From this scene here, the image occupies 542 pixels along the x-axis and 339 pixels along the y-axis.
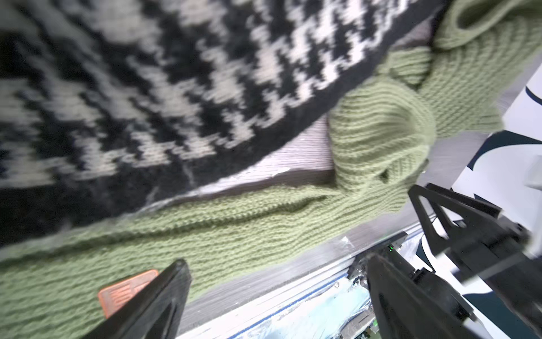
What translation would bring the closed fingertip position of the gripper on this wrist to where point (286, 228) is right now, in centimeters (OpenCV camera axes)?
(1.1, 0.9, 8.8)

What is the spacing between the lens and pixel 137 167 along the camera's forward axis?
75 millimetres

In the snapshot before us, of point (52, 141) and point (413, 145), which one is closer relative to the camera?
point (52, 141)

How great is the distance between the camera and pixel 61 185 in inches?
2.60

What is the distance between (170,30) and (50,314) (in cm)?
17.4

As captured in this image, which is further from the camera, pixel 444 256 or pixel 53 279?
pixel 444 256

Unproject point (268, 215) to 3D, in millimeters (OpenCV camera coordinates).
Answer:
(-5, 43, 168)

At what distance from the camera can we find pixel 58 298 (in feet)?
0.369

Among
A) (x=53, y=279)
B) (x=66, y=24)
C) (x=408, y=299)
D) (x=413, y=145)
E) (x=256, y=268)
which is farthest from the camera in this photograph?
(x=256, y=268)

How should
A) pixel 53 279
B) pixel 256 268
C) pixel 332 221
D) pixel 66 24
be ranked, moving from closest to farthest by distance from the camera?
pixel 66 24, pixel 53 279, pixel 256 268, pixel 332 221

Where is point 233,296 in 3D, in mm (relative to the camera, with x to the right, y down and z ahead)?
(-47, 140, 214)

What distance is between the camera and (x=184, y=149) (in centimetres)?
7.9

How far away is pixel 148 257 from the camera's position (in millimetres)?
130

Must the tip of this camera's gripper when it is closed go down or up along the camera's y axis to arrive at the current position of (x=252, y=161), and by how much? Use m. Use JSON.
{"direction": "up", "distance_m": 0.052}

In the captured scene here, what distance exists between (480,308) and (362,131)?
725mm

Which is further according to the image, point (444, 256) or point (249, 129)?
point (444, 256)

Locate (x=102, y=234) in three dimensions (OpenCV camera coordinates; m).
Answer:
(-0.099, 0.038, 0.108)

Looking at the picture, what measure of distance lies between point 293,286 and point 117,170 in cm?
28.5

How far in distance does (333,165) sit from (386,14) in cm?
11.5

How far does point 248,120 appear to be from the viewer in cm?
8.2

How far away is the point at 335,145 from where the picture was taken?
0.156 metres

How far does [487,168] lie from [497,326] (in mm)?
390

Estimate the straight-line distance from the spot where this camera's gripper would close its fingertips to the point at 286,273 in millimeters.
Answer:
183

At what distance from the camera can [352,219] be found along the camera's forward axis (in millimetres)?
255

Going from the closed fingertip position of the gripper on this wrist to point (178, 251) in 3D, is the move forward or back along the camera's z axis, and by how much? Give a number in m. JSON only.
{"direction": "forward", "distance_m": 0.041}

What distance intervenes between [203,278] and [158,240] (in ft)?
0.208

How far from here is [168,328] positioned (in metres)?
0.080
